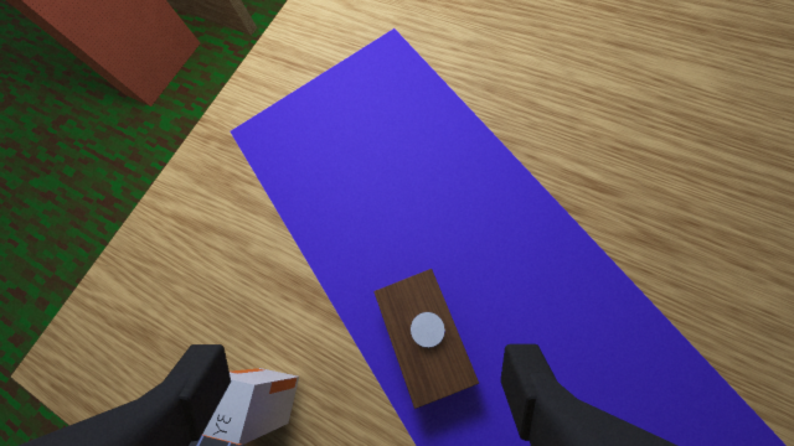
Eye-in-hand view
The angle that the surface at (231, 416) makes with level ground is 0°.
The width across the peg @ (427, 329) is 2.8 cm.
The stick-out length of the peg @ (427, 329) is 0.6 cm.
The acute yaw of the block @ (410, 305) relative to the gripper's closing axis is 70°.
